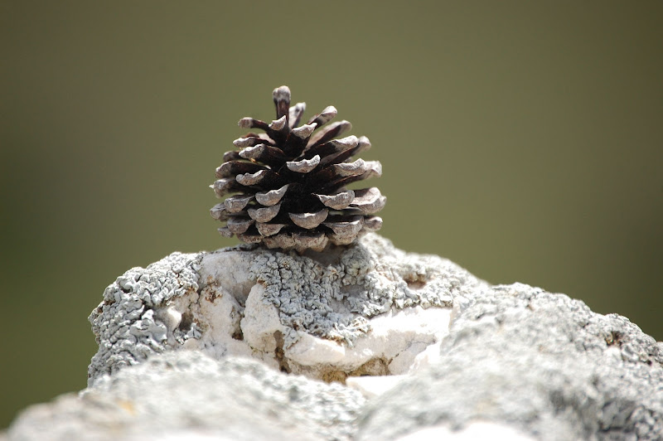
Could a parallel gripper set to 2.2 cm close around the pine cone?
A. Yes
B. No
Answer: B
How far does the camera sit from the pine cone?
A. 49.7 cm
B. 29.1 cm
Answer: B
